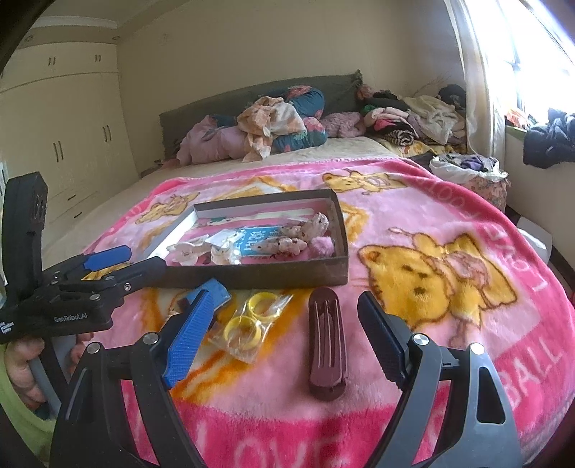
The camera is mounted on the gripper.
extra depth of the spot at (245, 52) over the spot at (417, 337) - 1.636 m
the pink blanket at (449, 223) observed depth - 0.299 m
